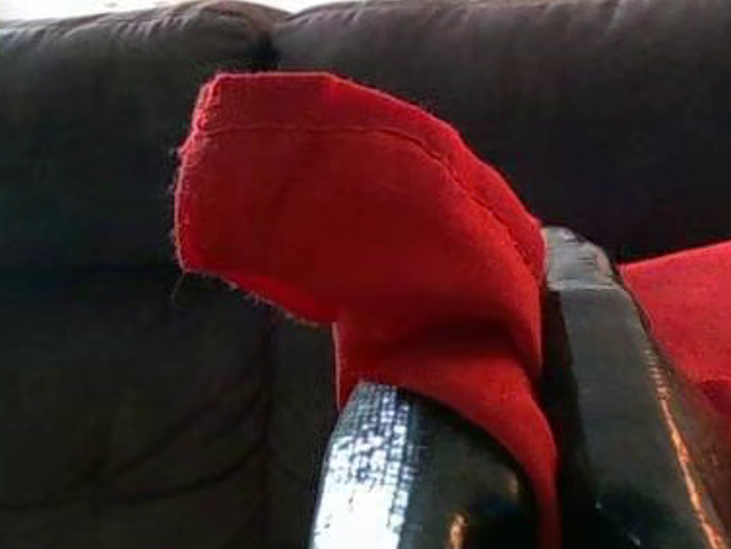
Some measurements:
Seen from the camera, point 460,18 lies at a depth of 52.4 cm.
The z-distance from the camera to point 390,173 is 6.4 cm.
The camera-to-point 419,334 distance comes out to 6.5 cm.
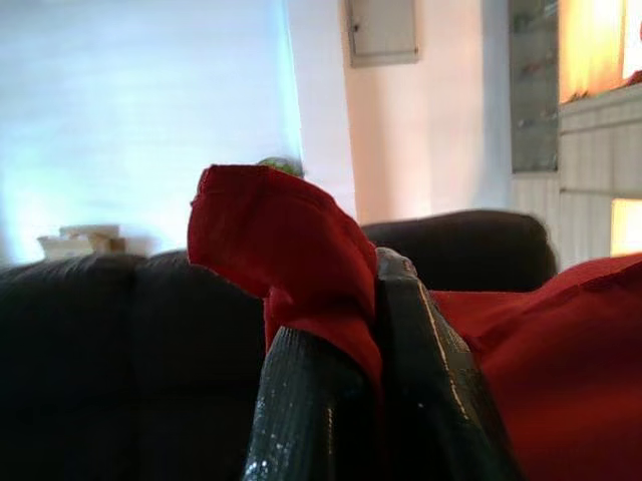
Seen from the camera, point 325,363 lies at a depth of 5.7 cm.
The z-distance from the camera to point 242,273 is 7.4 cm.
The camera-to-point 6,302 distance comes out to 77.6 cm.
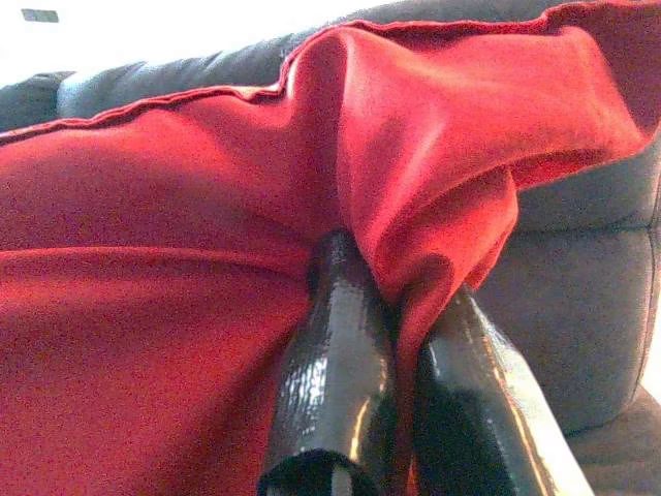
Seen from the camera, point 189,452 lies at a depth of 7.5 cm.
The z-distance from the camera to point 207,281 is 9.6 cm.
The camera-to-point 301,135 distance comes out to 9.3 cm.
